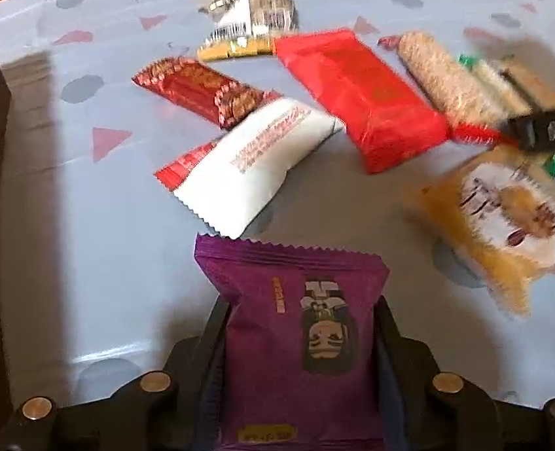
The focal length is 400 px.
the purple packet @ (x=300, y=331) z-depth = 4 inches
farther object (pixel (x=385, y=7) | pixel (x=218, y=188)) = pixel (x=385, y=7)
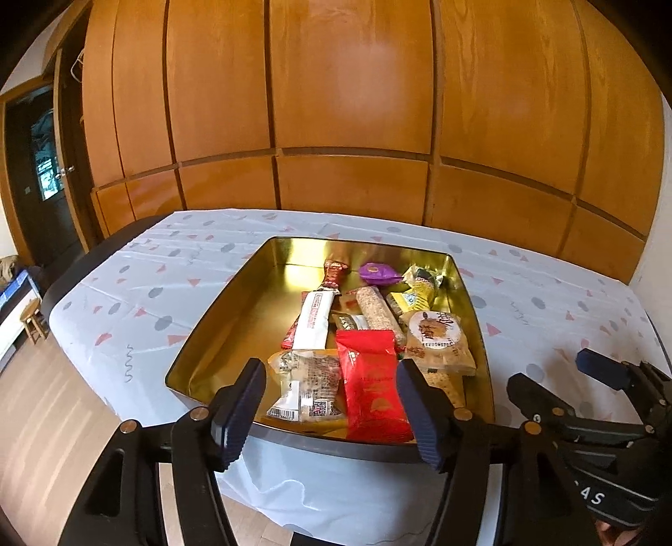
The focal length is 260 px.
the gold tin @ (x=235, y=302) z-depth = 12 inches
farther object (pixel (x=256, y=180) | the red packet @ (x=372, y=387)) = pixel (x=256, y=180)
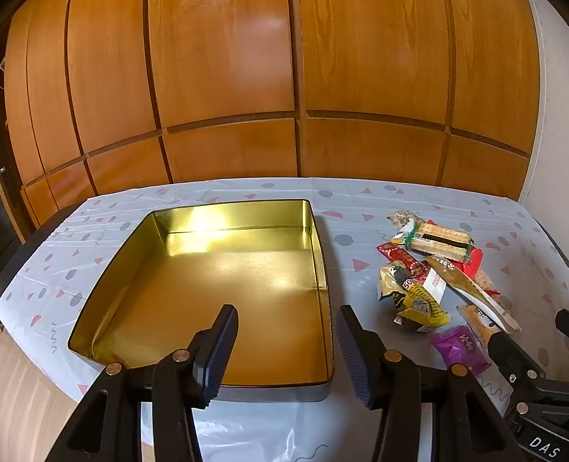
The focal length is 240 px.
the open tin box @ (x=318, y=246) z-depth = 11 inches
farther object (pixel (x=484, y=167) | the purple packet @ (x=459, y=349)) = pixel (x=484, y=167)
